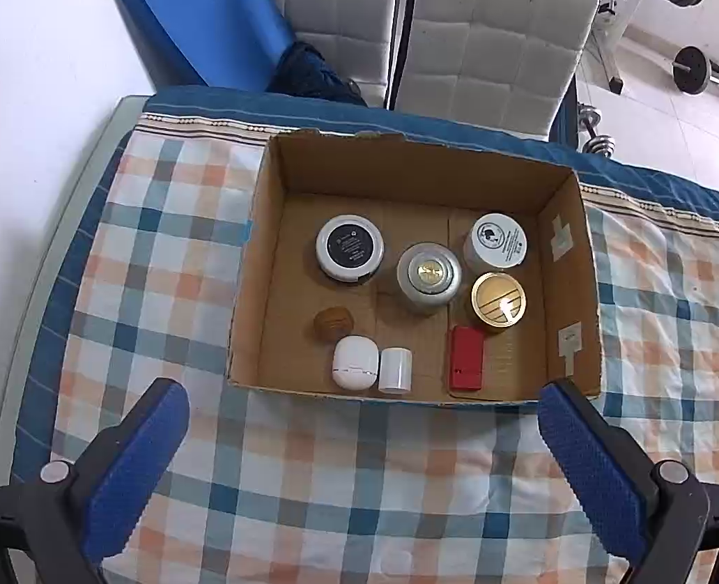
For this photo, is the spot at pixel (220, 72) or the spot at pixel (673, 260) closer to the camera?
spot at pixel (673, 260)
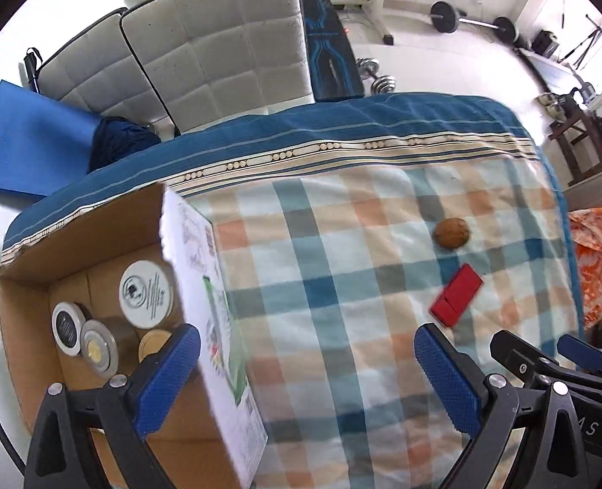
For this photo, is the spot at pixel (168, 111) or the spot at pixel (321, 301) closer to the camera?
spot at pixel (321, 301)
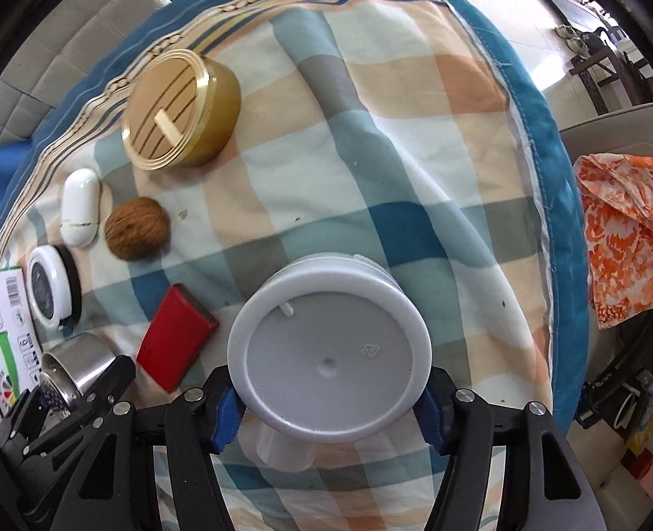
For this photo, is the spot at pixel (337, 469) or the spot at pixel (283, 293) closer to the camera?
spot at pixel (283, 293)
